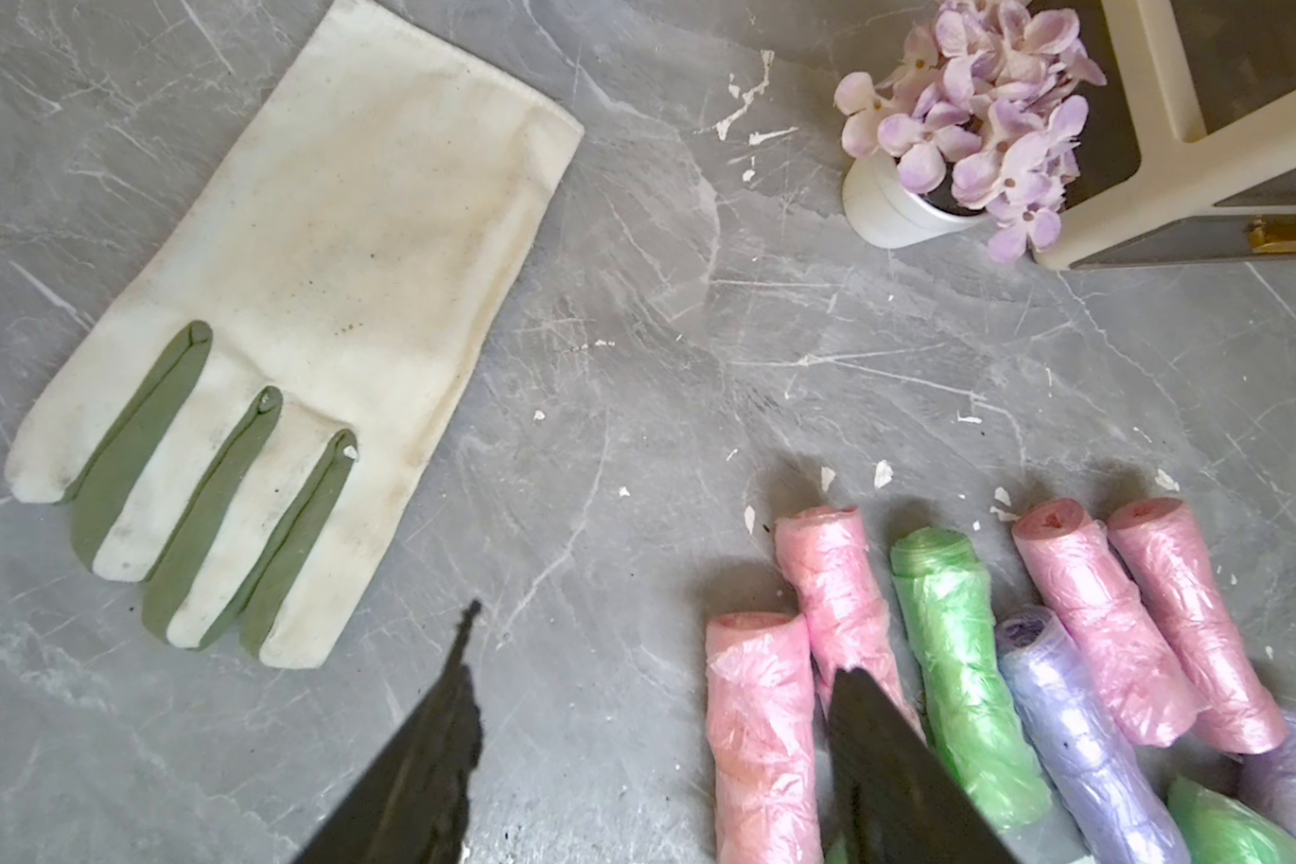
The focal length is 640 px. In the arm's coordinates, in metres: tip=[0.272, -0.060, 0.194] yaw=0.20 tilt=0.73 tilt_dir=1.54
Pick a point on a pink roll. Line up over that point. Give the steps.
Pink roll: at (1154, 533)
Going straight down, the gripper lands at: (559, 580)
Gap right in the picture ≈ 0.273 m
Gap up in the picture ≈ 0.016 m
Picture right, in the arm's axes = (cos(yaw), sin(yaw)) = (cos(0.20), sin(0.20)) = (0.980, 0.199)
Picture up, in the arm's axes = (-sin(yaw), cos(yaw)) = (-0.199, 0.980)
Move = gap right × picture right + gap up × picture up = 0.273 × (0.980, 0.199) + 0.016 × (-0.199, 0.980) = (0.264, 0.070) m
Target = tip + move = (0.272, -0.060) + (0.264, 0.070) = (0.536, 0.010) m
Length of the move = √(0.264² + 0.070²) = 0.273 m
Lined up to begin with (within 0.02 m)? 0.273 ≥ 0.02, so no
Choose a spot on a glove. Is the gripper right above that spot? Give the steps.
Glove: at (234, 426)
Going straight down, the gripper lands at: (559, 580)
Gap right in the picture ≈ -0.131 m
Gap up in the picture ≈ 0.058 m
Picture right, in the arm's axes = (cos(yaw), sin(yaw)) = (cos(0.20), sin(0.20)) = (0.980, 0.199)
Picture up, in the arm's axes = (-sin(yaw), cos(yaw)) = (-0.199, 0.980)
Move = gap right × picture right + gap up × picture up = -0.131 × (0.980, 0.199) + 0.058 × (-0.199, 0.980) = (-0.140, 0.031) m
Target = tip + move = (0.272, -0.060) + (-0.140, 0.031) = (0.132, -0.029) m
Length of the move = √((-0.140)² + 0.031²) = 0.143 m
Lined up (within 0.02 m)? 0.143 ≥ 0.02, so no
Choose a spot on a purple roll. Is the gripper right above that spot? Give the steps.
Purple roll: at (1129, 832)
Going straight down, the gripper lands at: (559, 580)
Gap right in the picture ≈ 0.238 m
Gap up in the picture ≈ -0.097 m
Picture right, in the arm's axes = (cos(yaw), sin(yaw)) = (cos(0.20), sin(0.20)) = (0.980, 0.199)
Picture up, in the arm's axes = (-sin(yaw), cos(yaw)) = (-0.199, 0.980)
Move = gap right × picture right + gap up × picture up = 0.238 × (0.980, 0.199) + (-0.097) × (-0.199, 0.980) = (0.253, -0.048) m
Target = tip + move = (0.272, -0.060) + (0.253, -0.048) = (0.525, -0.108) m
Length of the move = √(0.253² + (-0.048)²) = 0.258 m
Lined up (within 0.02 m)? 0.258 ≥ 0.02, so no
